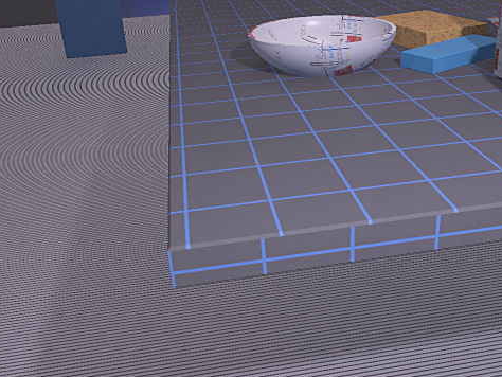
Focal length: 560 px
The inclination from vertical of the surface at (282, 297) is 90 degrees.
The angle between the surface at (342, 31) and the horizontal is 55 degrees.
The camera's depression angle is 27 degrees.
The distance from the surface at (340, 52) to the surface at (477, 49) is 0.18 m.
